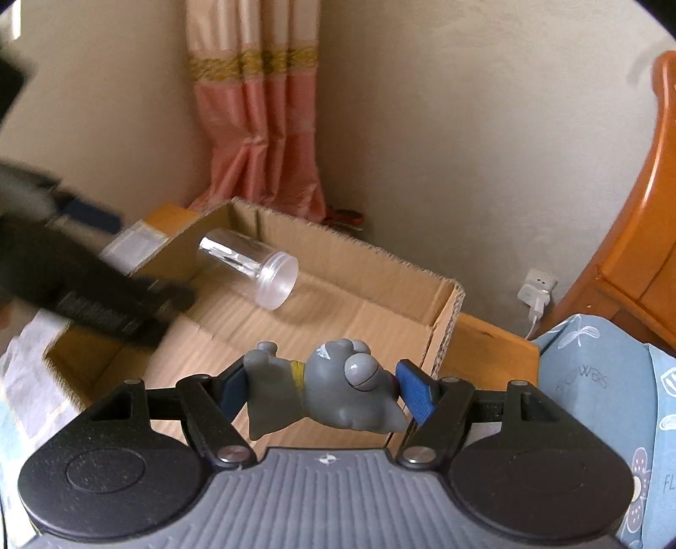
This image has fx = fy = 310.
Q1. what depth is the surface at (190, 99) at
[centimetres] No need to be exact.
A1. I'd say 54 centimetres.

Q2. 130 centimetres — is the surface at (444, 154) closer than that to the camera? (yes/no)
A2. Yes.

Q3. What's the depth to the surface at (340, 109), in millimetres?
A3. It's 737 millimetres away.

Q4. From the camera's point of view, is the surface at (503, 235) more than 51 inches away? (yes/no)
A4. No.

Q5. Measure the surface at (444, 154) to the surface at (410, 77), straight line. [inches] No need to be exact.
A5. About 8 inches.

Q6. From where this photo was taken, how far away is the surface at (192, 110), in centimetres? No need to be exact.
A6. Close to 56 centimetres.

